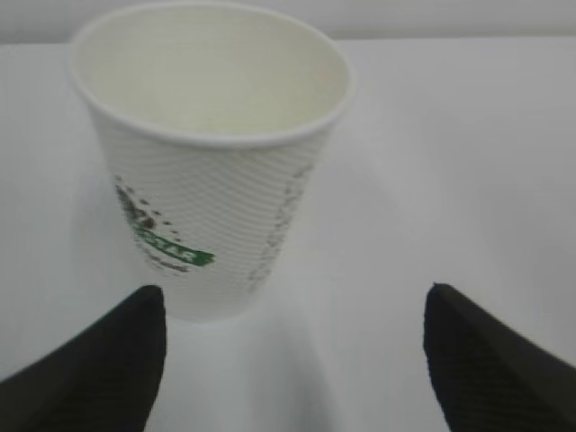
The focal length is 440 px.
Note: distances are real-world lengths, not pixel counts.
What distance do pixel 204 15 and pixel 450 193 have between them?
18.4 centimetres

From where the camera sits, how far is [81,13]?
1.203 feet

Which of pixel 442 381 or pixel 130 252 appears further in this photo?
pixel 130 252

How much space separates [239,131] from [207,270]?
65 millimetres

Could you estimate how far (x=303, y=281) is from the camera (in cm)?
21.9

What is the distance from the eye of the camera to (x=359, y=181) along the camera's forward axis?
27.7cm

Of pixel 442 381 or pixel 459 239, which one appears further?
pixel 459 239

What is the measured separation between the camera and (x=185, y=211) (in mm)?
133

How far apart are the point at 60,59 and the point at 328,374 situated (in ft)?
1.014

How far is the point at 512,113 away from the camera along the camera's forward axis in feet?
1.148

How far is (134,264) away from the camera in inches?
8.49

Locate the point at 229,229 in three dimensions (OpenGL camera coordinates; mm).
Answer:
(-19, -9, -142)

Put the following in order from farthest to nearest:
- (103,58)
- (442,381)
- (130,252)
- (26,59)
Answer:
1. (26,59)
2. (130,252)
3. (103,58)
4. (442,381)

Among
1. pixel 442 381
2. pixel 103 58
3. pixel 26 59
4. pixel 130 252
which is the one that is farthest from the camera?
pixel 26 59

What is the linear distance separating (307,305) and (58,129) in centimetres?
19.7

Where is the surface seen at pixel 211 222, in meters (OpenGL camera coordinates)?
(-0.024, -0.007, -0.138)

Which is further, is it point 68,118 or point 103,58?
point 68,118

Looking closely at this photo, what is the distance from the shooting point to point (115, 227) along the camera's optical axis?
0.758ft

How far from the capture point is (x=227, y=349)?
0.625 ft

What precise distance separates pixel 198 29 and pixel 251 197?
0.077 metres

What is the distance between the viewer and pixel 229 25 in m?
0.169

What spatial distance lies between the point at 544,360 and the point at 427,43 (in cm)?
40.6

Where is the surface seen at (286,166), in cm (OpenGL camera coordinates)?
(-0.1, 1.0, -12.8)
